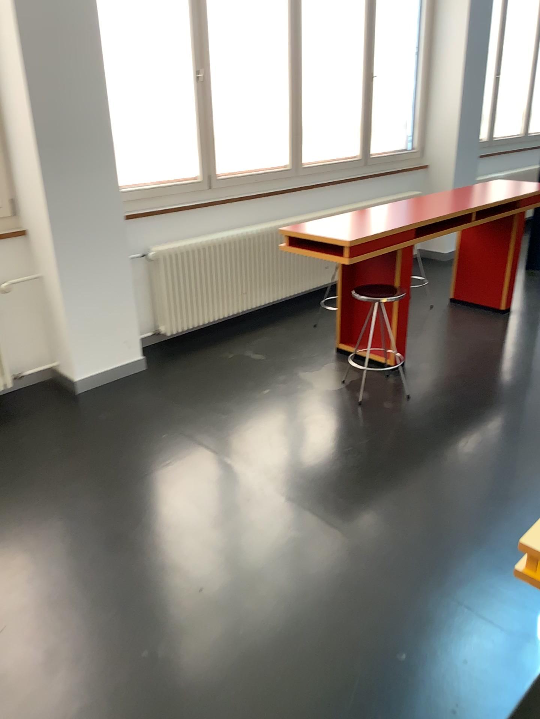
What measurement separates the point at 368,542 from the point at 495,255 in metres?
2.93

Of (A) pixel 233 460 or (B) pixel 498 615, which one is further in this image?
(A) pixel 233 460

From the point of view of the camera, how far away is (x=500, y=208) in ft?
12.9

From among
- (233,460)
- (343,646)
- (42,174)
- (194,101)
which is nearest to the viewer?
(343,646)

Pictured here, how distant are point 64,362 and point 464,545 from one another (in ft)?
7.85

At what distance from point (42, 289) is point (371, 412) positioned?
1982mm

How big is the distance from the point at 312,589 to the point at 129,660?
24.5 inches

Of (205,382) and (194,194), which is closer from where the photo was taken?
(205,382)

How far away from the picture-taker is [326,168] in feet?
16.3

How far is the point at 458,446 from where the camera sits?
9.30 feet

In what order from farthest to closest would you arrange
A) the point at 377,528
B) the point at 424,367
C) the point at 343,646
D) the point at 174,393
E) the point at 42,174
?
the point at 424,367 → the point at 174,393 → the point at 42,174 → the point at 377,528 → the point at 343,646

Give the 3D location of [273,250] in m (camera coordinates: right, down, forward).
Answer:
(0.03, -0.76, 4.48)

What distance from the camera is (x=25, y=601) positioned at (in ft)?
6.62

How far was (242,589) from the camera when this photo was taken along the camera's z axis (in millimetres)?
2037

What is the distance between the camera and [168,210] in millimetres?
4004

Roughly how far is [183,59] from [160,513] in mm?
2997

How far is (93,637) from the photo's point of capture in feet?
6.15

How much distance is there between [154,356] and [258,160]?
5.81 ft

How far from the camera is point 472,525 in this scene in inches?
91.1

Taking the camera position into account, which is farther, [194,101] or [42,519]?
[194,101]

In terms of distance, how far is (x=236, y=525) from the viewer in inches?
92.7

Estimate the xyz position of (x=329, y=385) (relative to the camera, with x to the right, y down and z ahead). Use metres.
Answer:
(0.35, 0.20, 3.52)

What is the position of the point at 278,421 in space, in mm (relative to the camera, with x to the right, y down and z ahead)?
(50, 366, 3135)
